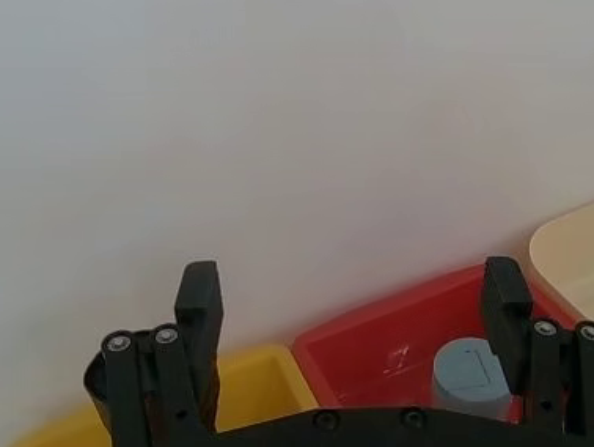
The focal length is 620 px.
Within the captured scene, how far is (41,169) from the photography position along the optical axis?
0.326 metres

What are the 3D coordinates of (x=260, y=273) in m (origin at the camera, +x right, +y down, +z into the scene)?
(-0.024, 0.033, 0.417)

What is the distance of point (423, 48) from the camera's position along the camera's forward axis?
37.2cm

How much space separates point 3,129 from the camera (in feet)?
1.017

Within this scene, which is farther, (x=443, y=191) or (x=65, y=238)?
(x=443, y=191)

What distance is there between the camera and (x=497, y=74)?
403 millimetres

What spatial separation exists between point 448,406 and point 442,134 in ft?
0.584

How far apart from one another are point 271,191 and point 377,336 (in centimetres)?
15.0

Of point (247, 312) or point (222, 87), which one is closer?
point (222, 87)

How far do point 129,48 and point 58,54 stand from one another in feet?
0.107

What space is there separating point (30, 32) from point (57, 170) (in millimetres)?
71

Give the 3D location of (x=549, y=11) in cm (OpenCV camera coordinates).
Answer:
(16.3, -13.7, 38.6)

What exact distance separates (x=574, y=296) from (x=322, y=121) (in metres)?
0.298

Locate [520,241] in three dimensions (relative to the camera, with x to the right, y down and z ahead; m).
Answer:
(0.189, 0.015, 0.509)

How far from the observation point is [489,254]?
1.646 feet

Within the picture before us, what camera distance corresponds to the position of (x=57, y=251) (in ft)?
1.156

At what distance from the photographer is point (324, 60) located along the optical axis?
354 millimetres

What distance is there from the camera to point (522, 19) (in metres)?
0.384

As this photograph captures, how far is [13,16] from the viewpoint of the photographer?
0.287 meters

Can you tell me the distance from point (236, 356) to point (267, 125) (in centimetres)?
16.9
